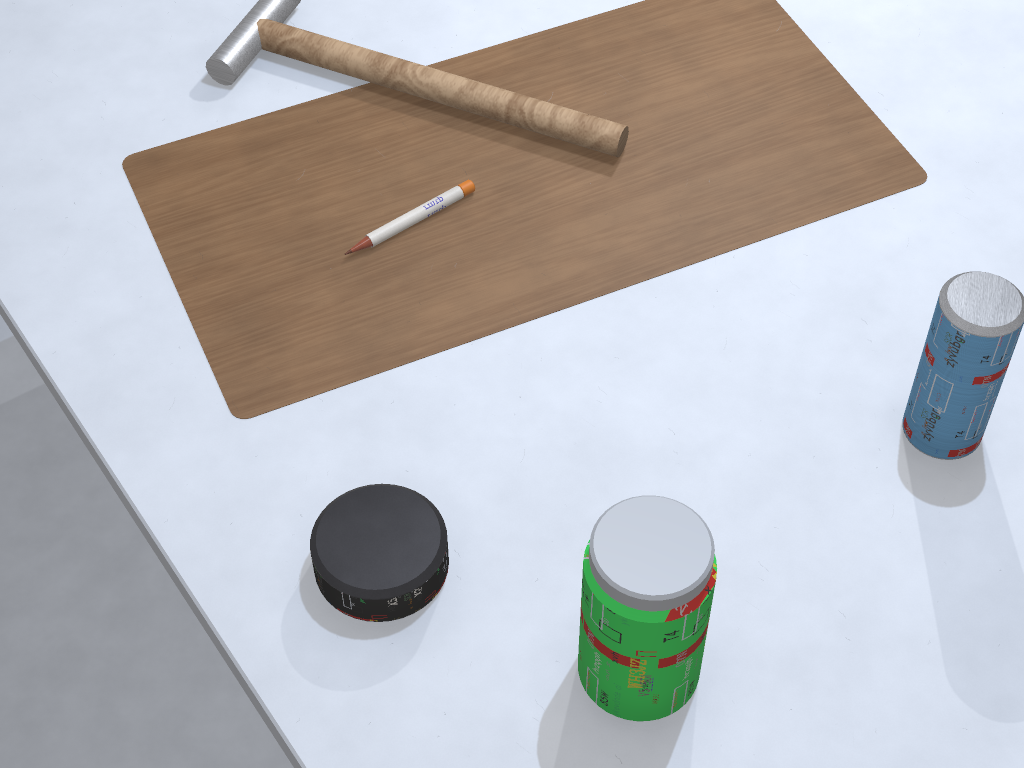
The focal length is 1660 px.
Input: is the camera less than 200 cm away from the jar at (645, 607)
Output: yep
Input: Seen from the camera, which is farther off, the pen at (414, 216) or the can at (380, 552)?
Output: pen
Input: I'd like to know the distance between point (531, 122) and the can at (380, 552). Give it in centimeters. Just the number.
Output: 41.7
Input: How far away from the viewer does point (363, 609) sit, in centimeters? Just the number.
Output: 100.8
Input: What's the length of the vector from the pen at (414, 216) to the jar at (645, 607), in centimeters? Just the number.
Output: 44.8
